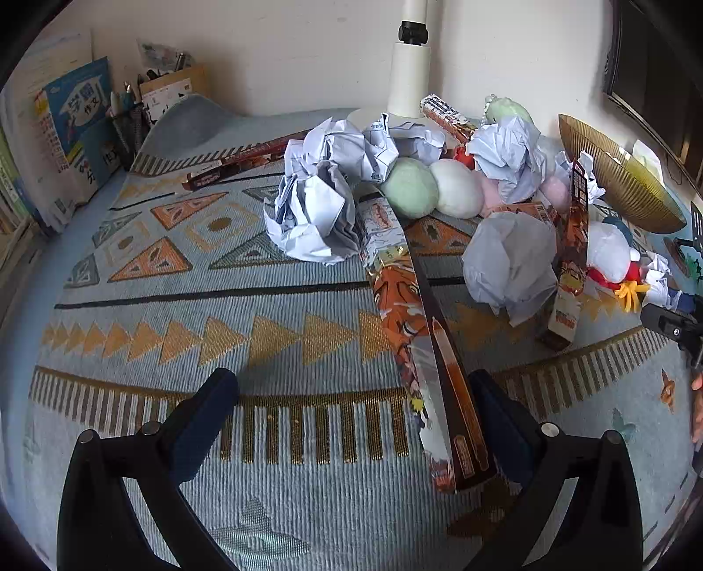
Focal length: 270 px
Where along the depth axis is the long orange-and-brown printed carton located at (x=421, y=351), counting from the camera?
A. 0.058 meters
B. 0.098 meters

B. 0.098 meters

the depth at the white lamp post located at (x=411, y=74)?
A. 0.241 meters
B. 0.346 meters

A. 0.241 meters

Say the depth of the spot at pixel (x=416, y=206).
A. 0.168 meters
B. 0.742 meters
C. 0.080 meters
D. 0.353 meters

A. 0.168 meters

Ranking the spot at pixel (x=218, y=140) and the spot at pixel (x=167, y=258) by distance from the camera, which comes out farther?
A. the spot at pixel (x=167, y=258)
B. the spot at pixel (x=218, y=140)

B. the spot at pixel (x=218, y=140)

From the camera's point of view, is the spot at pixel (x=317, y=514) or the spot at pixel (x=249, y=335) farther away?
A. the spot at pixel (x=249, y=335)
B. the spot at pixel (x=317, y=514)

A. the spot at pixel (x=249, y=335)

The spot at pixel (x=365, y=146) closer than 0.28 meters to the lens?
A. Yes
B. No

A. Yes

